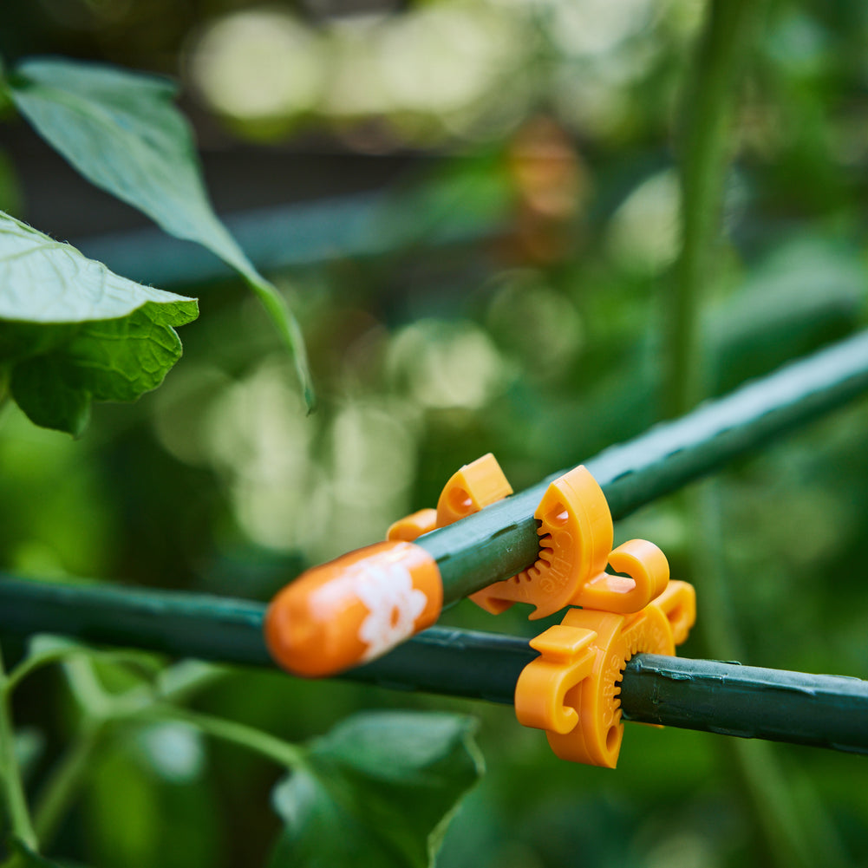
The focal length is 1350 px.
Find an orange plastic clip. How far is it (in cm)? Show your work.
Pixel: (580, 558)
Edge pixels: (471, 595), (653, 545)
Apparent span = √((653 − 471)² + (595 − 545)²) = 189 px
True span ≈ 2.5 cm
Depth = focal length × true span / apparent span = 1350 × 2.5 / 189 = 17.9 cm
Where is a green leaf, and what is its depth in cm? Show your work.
Pixel: (142, 161)
Edge pixels: (41, 57), (314, 401)
Apparent span = √((314 − 41)² + (401 − 57)²) = 439 px
True span ≈ 7.5 cm
Depth = focal length × true span / apparent span = 1350 × 7.5 / 439 = 23.1 cm
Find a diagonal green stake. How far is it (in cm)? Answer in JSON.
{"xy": [675, 680], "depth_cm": 17.5}
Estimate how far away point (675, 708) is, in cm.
17.6
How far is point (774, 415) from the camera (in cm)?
24.3
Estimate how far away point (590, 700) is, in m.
0.174
